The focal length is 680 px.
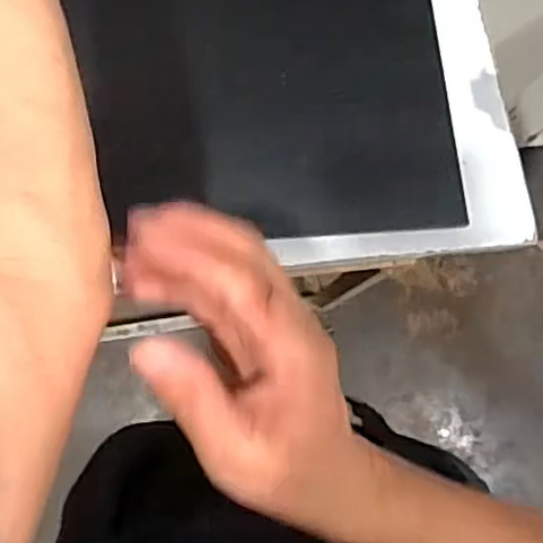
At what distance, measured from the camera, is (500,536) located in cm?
34.4

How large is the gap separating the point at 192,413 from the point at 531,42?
0.846 metres

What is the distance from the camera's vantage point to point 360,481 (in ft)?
1.043

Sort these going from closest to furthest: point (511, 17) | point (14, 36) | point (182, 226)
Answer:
point (14, 36) < point (182, 226) < point (511, 17)

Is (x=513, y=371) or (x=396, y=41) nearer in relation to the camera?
(x=396, y=41)

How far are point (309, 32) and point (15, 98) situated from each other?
0.382 metres

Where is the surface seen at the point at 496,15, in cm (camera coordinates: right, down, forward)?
(24.9, -29.0, 77.2)

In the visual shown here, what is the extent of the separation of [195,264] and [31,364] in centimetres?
7.4

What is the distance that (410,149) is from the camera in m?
0.585

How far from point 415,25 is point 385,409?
1063mm

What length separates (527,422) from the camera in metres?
1.645

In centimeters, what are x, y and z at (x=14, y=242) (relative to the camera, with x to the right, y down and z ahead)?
(-9.7, -1.1, 24.8)

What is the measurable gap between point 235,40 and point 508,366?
129.4 centimetres

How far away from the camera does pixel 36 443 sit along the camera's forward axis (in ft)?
0.793

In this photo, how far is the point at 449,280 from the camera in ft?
5.184

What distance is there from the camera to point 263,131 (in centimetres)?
58.4

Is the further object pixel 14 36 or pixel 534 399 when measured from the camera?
pixel 534 399

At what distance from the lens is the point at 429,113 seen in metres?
0.586

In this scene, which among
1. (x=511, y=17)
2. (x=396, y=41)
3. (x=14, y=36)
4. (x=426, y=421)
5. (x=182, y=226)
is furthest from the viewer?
(x=426, y=421)

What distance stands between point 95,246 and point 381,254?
370mm

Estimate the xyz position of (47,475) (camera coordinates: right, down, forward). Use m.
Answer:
(-0.082, 0.073, 0.251)

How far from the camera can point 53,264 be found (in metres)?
0.255

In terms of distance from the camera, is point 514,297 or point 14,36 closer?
point 14,36
